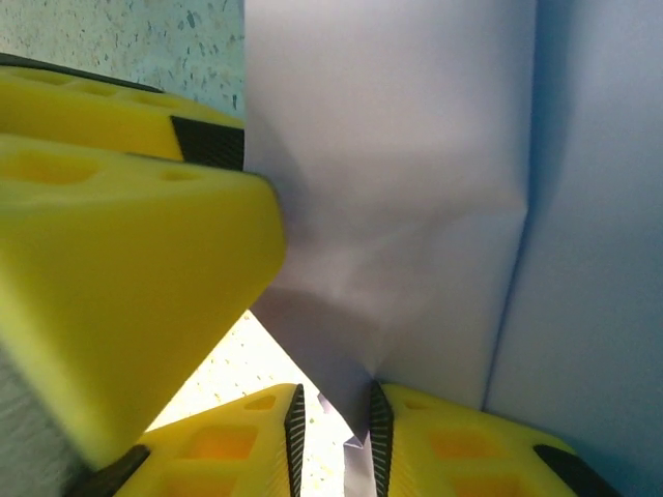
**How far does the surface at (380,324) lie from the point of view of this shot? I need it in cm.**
8.3 centimetres

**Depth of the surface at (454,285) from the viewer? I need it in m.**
0.071 metres

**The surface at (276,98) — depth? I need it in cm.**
7.8 centimetres

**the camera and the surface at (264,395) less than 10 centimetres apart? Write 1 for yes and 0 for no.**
1

